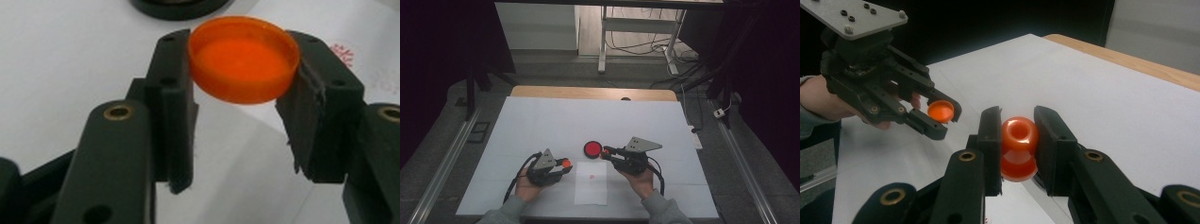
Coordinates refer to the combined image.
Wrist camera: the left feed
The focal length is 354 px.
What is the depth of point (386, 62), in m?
0.18
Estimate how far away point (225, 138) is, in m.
0.16
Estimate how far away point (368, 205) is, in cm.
6.3
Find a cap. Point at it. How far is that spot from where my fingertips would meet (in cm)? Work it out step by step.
Where the fingertips would meet: pixel (228, 78), depth ≈ 10.8 cm
Cap: pixel (244, 59), depth ≈ 7.5 cm
Forward = object depth - fingertip depth = 7.5 - 10.8 = -3.3 cm
Right of the fingertips ≈ 0.2 cm
Down from the fingertips ≈ -0.3 cm
Straight-line distance = sqrt(forward^2 + right^2 + down^2) = sqrt((-3.3)^2 + 0.2^2 + (-0.3)^2) = 3.3 cm
